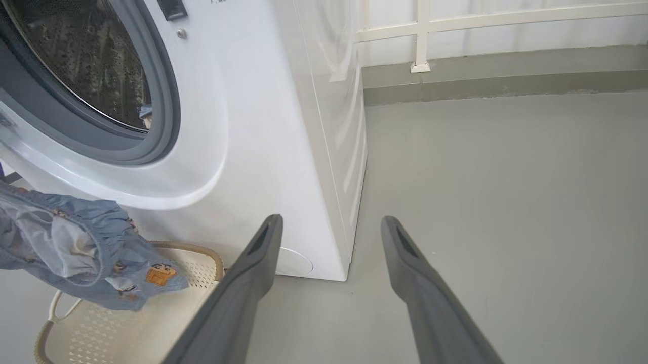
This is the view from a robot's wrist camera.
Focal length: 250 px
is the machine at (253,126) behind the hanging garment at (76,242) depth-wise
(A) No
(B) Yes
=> A
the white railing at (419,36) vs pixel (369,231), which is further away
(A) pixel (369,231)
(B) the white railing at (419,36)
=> B
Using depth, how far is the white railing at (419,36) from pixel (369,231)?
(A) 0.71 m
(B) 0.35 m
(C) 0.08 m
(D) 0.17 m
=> A
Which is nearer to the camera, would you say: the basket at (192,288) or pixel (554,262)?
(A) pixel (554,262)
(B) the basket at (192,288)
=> A
